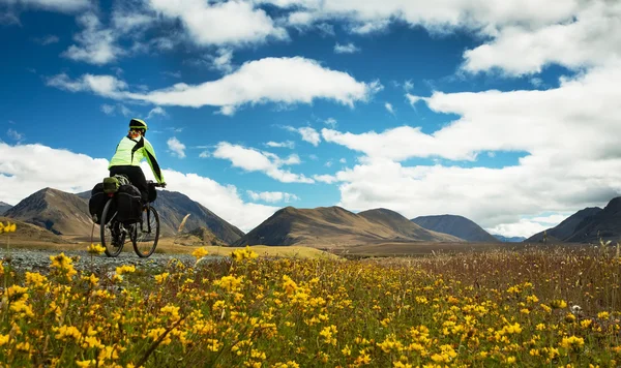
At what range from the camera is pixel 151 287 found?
22.7 feet

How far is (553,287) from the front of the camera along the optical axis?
10.5 metres

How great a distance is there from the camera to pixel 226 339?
3740 mm

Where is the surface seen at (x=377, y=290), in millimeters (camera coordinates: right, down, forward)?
(1595, 2560, 9945)

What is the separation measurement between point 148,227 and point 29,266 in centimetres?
373

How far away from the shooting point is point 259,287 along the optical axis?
6895 mm

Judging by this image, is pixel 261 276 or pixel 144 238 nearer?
pixel 261 276

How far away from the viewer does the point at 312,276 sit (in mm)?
9680

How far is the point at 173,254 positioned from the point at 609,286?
14.5 metres

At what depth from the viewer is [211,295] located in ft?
11.7

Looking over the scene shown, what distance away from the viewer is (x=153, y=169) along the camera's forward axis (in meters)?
12.1

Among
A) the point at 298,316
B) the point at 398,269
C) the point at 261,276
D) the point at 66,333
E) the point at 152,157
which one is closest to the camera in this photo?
the point at 66,333

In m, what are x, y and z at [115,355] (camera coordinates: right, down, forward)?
(-1.13, 0.99, 2.41)

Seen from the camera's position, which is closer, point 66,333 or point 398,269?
point 66,333

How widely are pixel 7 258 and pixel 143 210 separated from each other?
9.08m

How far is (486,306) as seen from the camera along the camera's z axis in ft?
22.0

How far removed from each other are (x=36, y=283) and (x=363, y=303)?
21.0 feet

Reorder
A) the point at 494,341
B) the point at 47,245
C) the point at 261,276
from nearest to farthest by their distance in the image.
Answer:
the point at 494,341 < the point at 261,276 < the point at 47,245

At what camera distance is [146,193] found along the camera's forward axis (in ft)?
38.0

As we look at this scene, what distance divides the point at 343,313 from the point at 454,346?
1.95 m

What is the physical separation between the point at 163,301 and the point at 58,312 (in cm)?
228

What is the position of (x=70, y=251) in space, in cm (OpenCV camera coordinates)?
(-810, 229, 1407)

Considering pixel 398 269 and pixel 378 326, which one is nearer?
pixel 378 326
